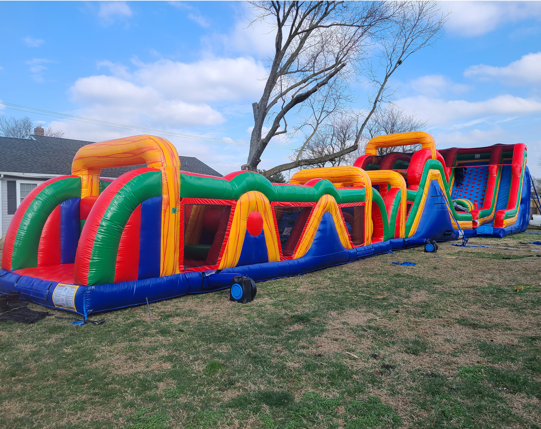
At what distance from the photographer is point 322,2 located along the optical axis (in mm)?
13602

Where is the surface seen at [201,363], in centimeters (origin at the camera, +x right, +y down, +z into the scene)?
(-56, 121, 304)

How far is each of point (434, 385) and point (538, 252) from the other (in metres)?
8.06

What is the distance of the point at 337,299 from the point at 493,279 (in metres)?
2.93

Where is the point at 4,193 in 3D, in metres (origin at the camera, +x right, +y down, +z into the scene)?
(-9.18, -0.72, 12.97)

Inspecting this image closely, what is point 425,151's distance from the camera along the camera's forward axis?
34.8 feet

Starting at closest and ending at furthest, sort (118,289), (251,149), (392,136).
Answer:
(118,289)
(392,136)
(251,149)

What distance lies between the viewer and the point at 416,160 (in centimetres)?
1032

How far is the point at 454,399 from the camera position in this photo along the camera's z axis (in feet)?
8.15

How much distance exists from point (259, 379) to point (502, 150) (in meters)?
14.7

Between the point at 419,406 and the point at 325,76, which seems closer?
the point at 419,406

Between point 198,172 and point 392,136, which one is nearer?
point 392,136

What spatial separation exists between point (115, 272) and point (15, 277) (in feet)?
4.93

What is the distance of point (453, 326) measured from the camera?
13.0ft

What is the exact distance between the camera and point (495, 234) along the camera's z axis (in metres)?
12.4

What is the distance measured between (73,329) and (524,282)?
6.32m

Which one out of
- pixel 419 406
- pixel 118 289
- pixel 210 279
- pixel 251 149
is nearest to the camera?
pixel 419 406

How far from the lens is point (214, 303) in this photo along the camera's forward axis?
4.84 m

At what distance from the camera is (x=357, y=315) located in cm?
435

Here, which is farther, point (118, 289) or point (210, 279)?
point (210, 279)

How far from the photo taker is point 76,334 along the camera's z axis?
12.0 ft

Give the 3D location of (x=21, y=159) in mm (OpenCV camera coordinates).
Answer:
(-9287, -2040, 14016)

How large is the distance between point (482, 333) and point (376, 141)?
30.4ft
